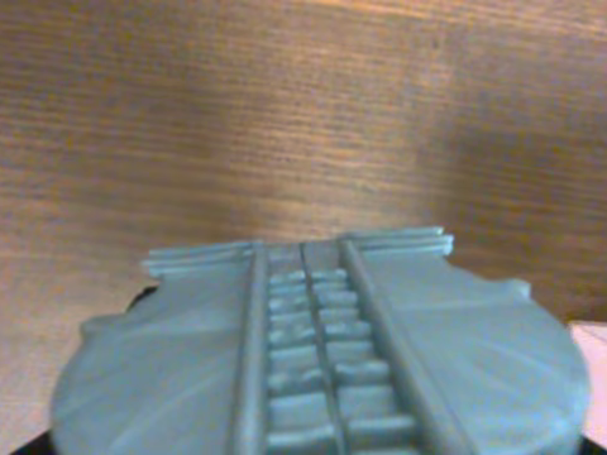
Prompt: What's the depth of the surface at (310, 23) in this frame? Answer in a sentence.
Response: The surface at (310, 23) lies at roughly 0.147 metres from the camera.

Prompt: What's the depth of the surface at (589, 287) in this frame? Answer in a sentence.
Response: The surface at (589, 287) lies at roughly 0.179 metres from the camera.

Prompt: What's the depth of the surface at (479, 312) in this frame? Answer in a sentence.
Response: The surface at (479, 312) lies at roughly 0.071 metres from the camera.

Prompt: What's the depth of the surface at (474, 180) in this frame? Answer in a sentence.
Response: The surface at (474, 180) lies at roughly 0.164 metres from the camera.

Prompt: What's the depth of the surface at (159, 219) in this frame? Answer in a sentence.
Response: The surface at (159, 219) lies at roughly 0.154 metres from the camera.

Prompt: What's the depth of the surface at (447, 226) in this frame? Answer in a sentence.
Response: The surface at (447, 226) lies at roughly 0.167 metres from the camera.

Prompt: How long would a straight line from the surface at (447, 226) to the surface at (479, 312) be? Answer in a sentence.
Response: The real-world distance between the surface at (447, 226) and the surface at (479, 312) is approximately 0.101 metres.

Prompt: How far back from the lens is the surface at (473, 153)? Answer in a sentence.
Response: From the lens, the surface at (473, 153) is about 0.162 metres away.

